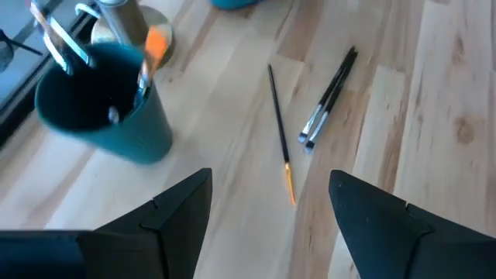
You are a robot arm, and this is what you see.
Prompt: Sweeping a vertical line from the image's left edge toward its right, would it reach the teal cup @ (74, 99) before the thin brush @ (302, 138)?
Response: yes

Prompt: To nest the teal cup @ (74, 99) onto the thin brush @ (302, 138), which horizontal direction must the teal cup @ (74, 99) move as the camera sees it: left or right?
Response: right

